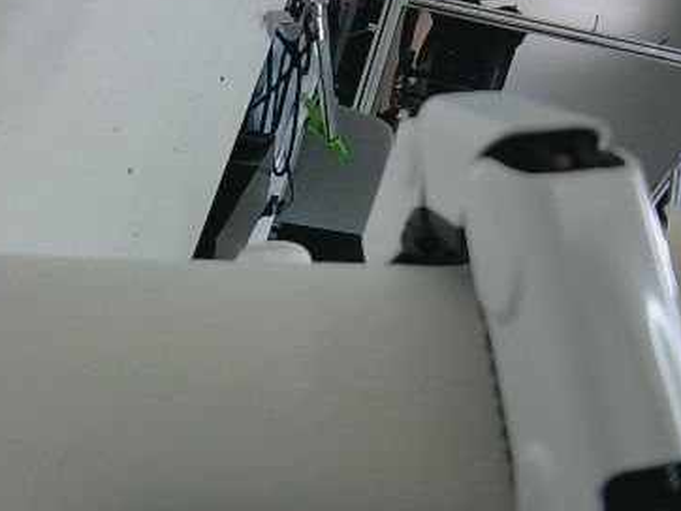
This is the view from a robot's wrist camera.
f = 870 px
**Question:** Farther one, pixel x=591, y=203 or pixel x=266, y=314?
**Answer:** Pixel x=266, y=314

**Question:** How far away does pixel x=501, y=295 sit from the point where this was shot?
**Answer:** About 0.101 m

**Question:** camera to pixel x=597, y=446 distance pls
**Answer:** About 0.089 m

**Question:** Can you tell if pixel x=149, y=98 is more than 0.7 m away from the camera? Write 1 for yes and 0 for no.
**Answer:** 0

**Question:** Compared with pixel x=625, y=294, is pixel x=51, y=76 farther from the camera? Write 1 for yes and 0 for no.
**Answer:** 1

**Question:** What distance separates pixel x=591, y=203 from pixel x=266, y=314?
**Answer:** About 0.047 m

